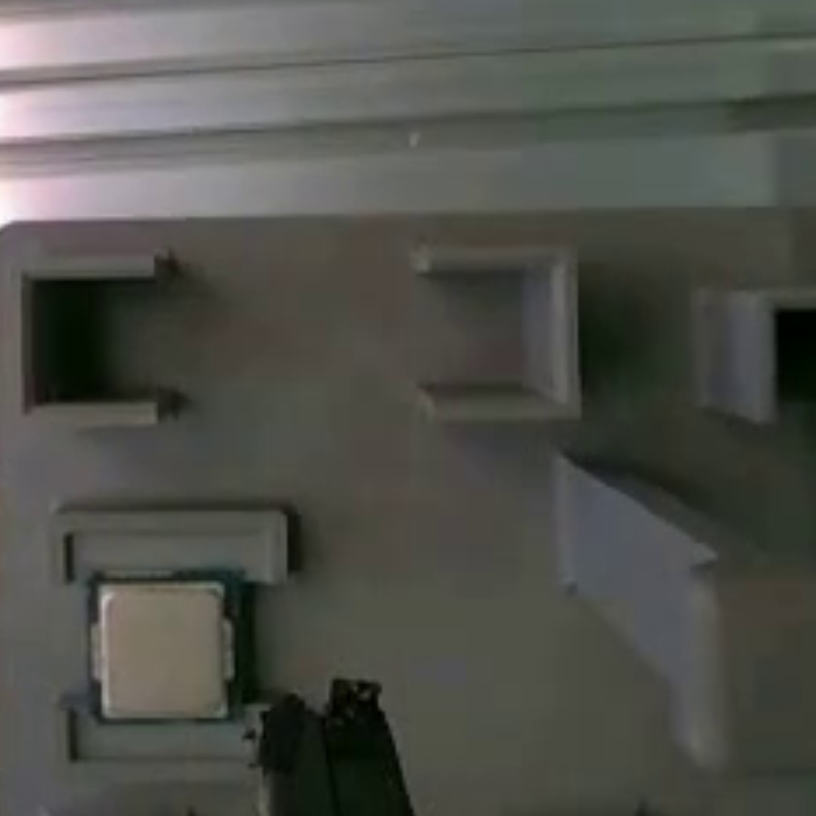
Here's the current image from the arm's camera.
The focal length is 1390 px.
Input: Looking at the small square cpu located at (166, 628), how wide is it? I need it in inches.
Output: I'd say 1.4 inches.
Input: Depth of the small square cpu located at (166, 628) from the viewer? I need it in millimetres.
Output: I'd say 333 millimetres.
